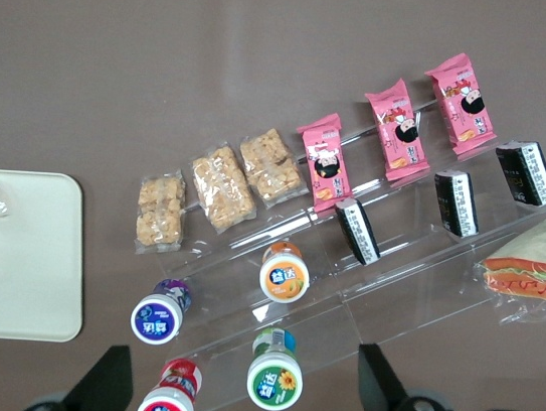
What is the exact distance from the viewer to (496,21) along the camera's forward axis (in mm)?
562

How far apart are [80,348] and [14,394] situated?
0.140 metres

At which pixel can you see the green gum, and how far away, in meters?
(275,381), 0.374 meters

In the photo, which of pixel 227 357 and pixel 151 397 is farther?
pixel 227 357

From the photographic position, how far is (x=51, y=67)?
1.879 ft

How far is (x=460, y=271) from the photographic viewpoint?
1.961ft

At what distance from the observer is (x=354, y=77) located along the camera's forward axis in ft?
1.874

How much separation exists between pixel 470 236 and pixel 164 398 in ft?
1.243

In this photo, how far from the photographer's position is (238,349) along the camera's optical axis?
61.4 centimetres

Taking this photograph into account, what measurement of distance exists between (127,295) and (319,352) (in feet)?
1.041

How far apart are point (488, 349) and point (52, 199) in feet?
2.370

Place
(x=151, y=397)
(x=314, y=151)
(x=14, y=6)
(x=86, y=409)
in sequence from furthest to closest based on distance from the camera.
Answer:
1. (x=14, y=6)
2. (x=314, y=151)
3. (x=151, y=397)
4. (x=86, y=409)

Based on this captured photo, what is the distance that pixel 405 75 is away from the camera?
0.570 m

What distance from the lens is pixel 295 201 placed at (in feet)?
1.927

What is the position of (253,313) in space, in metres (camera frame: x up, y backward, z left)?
(-0.170, -0.606, 0.030)

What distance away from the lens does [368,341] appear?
0.610m

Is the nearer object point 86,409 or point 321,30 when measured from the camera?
point 86,409

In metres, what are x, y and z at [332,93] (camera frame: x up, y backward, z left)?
(0.165, -0.574, -0.087)
